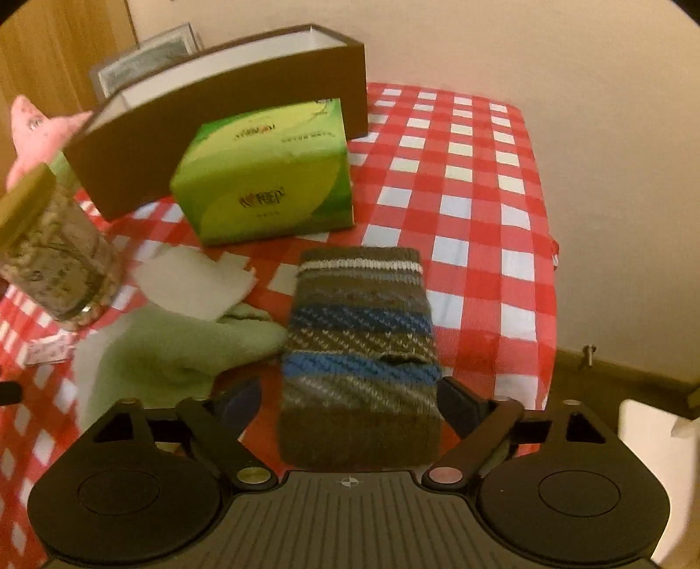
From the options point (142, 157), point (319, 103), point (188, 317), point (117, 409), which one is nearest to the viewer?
point (117, 409)

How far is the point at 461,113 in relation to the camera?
1.258ft

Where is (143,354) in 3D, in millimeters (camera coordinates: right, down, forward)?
(-125, 32, 169)

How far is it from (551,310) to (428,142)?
238mm

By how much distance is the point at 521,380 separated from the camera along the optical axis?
180mm

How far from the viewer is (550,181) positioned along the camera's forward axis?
49.3 centimetres

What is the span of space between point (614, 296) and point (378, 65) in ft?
2.47

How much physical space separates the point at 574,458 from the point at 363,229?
0.769 ft

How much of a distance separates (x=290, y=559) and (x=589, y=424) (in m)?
0.08

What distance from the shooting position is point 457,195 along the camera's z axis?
280 mm

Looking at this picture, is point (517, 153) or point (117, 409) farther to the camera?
point (517, 153)

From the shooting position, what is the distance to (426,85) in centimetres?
44.4

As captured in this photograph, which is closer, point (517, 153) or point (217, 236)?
point (217, 236)

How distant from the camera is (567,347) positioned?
85.1cm

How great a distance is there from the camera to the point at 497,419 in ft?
0.25

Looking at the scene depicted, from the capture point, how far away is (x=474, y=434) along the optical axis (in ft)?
0.23

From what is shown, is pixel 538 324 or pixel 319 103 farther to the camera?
pixel 319 103

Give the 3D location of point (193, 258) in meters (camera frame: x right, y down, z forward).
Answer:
(-0.119, -0.033, 0.230)

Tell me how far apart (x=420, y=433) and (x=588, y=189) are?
586mm

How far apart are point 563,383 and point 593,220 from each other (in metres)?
0.62

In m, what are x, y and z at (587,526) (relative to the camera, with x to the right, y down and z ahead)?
(0.041, 0.038, 0.034)

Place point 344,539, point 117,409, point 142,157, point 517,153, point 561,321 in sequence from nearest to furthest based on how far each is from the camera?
1. point 344,539
2. point 117,409
3. point 142,157
4. point 517,153
5. point 561,321

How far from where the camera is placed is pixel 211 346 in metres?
0.18
